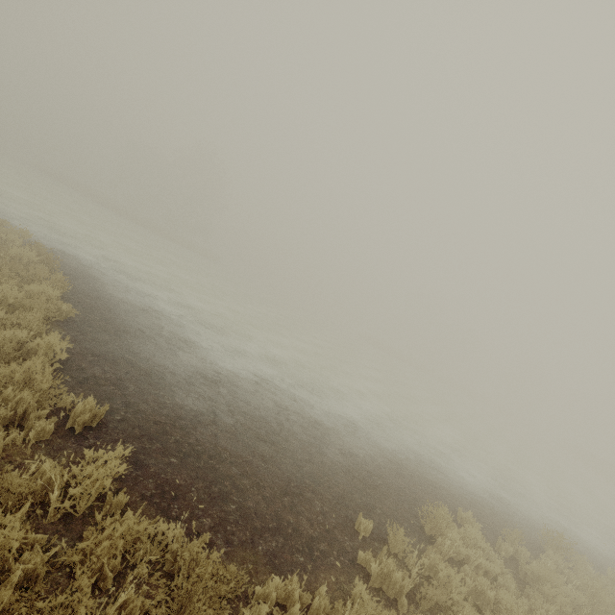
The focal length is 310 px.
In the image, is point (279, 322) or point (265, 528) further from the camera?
point (279, 322)

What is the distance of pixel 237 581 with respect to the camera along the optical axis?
371 cm

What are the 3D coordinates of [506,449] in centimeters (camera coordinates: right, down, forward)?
(1538, 1093, 2372)

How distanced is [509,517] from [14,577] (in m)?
12.7

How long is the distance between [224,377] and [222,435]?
302 cm

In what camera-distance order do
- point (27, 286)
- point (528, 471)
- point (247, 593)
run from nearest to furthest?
point (247, 593)
point (27, 286)
point (528, 471)

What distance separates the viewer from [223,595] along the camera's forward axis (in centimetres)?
341

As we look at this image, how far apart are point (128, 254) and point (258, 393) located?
16.5m

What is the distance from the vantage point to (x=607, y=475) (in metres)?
34.7

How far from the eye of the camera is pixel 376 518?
20.8 feet

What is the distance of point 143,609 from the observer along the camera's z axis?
9.56 feet

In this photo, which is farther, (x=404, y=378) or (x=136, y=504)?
(x=404, y=378)

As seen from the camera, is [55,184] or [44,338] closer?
[44,338]

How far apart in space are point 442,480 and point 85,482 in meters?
10.4

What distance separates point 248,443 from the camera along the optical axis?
659 cm

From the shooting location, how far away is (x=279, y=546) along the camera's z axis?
4504 mm

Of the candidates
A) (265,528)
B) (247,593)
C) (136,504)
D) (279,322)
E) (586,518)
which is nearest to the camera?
(247,593)
